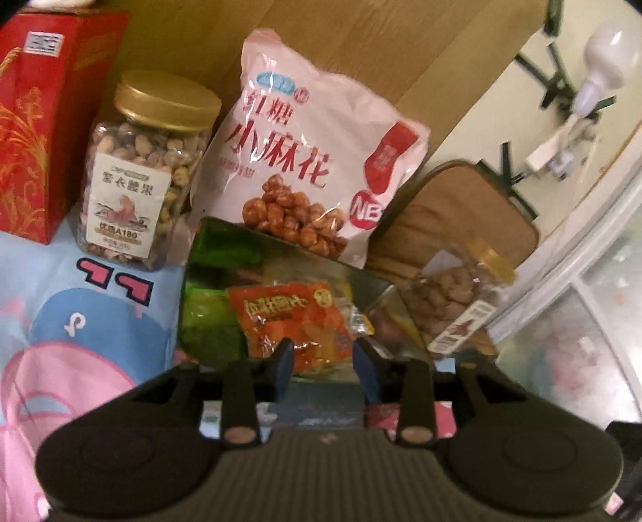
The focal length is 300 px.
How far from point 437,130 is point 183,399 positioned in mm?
377

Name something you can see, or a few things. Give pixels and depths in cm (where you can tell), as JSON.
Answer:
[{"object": "red box", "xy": [36, 121]}, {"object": "nut jar", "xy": [149, 169], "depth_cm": 17.0}, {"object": "pink snack bag", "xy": [309, 161], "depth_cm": 24.6}, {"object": "clear bin", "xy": [225, 249]}]

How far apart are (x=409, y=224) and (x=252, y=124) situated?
0.262 metres

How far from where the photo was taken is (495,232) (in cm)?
44.6

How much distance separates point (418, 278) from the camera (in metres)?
0.393

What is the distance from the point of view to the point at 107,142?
0.147 m

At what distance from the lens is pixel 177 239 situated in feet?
0.810

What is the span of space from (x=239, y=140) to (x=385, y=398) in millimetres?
222

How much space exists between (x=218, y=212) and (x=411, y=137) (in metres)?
0.224

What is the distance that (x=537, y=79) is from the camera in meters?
0.272

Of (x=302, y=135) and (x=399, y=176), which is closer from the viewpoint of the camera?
(x=302, y=135)

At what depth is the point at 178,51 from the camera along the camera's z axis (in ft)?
0.643

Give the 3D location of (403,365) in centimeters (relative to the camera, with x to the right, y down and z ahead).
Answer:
(2.6, 3.2, 10.0)

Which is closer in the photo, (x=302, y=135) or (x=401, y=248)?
(x=302, y=135)

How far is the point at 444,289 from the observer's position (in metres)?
0.340

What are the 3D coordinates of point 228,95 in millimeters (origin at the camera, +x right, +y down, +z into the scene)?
(-94, -170, 233)

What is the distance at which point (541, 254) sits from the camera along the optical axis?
54.0 cm

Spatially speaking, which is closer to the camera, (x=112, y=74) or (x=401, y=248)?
(x=112, y=74)
